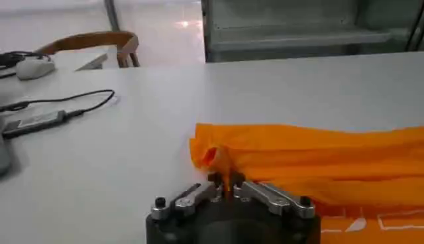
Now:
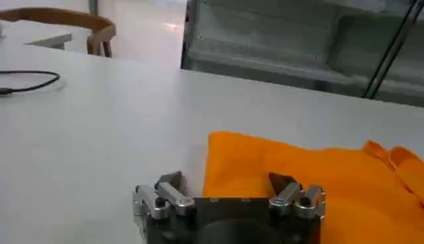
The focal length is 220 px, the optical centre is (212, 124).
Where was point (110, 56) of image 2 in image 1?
[138, 65]
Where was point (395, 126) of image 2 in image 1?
out of view
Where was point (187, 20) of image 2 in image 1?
[204, 15]
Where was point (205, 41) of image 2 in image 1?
[223, 31]
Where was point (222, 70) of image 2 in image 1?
[246, 56]
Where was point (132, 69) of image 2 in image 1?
[168, 73]
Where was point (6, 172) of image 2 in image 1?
[107, 172]
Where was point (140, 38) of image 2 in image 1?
[161, 42]
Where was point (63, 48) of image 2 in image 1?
[101, 67]
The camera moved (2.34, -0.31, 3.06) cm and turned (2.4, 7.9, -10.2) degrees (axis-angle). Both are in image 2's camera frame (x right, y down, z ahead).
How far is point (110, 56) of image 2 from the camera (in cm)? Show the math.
Same point in image 1: (138, 65)
Lens distortion: small
With the camera's turn undone = (138, 65) rotated by (-2.4, -7.9, 10.2) degrees = (115, 56)
Shift in x = 115 − 110 = 5 px, too small to triangulate
Estimated depth ≈ 128.4 cm
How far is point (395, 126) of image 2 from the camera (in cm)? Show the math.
Same point in image 1: out of view, so can't triangulate
Estimated depth ≈ 47.5 cm
